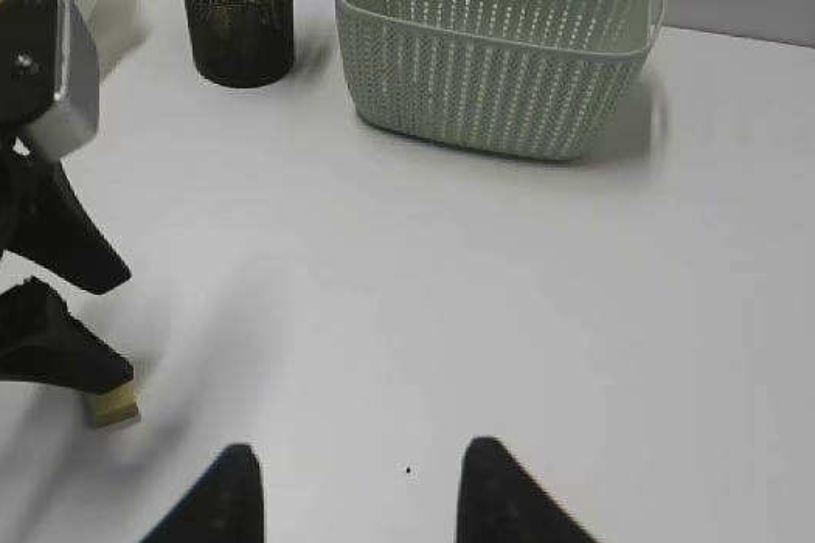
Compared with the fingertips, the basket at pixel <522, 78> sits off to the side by 10.0 centimetres right.
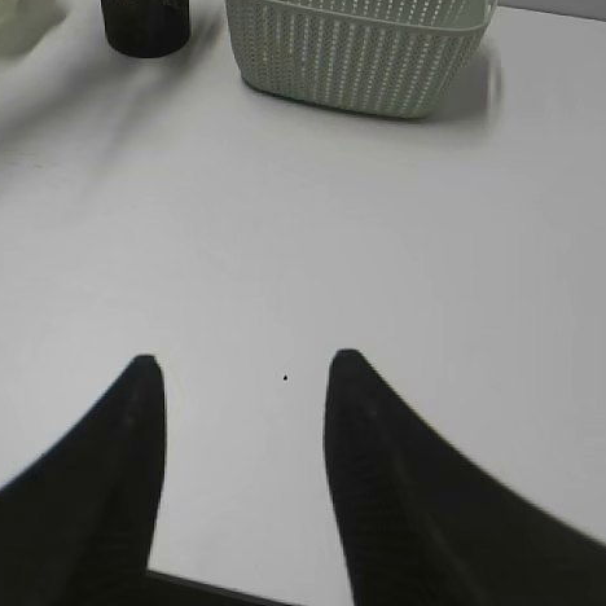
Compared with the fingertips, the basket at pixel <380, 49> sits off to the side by 10.0 centimetres right.
